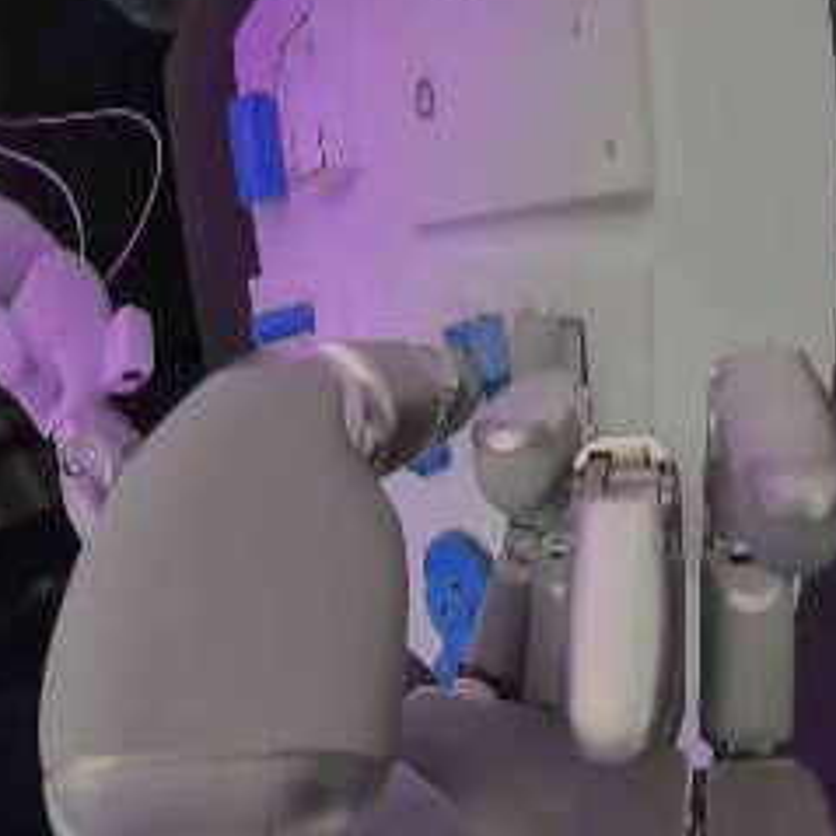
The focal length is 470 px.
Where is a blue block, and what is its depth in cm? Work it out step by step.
Position in the image: (257, 148)
Edge pixels: (251, 94), (263, 202)
Span in the image = √((263 - 251)² + (202 - 94)²) = 109 px
Real span ≈ 6.0 cm
Depth = focal length × real span / span in the image = 470 × 6.0 / 109 = 25.9 cm
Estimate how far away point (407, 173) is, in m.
0.19
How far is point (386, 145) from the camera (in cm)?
19.6
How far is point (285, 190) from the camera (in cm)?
29.0
